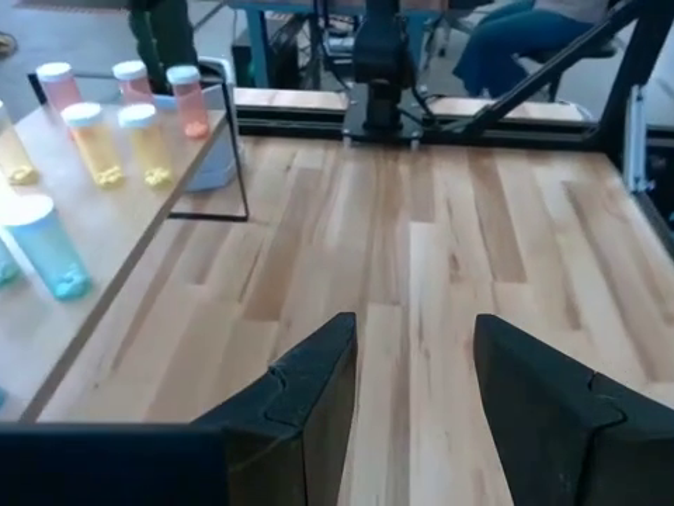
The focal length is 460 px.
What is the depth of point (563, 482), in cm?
6.7
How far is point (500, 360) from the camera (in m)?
0.089
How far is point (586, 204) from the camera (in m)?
0.624
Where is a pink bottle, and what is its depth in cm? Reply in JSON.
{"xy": [184, 76], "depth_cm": 39.4}
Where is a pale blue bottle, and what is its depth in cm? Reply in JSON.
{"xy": [31, 222], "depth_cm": 24.3}
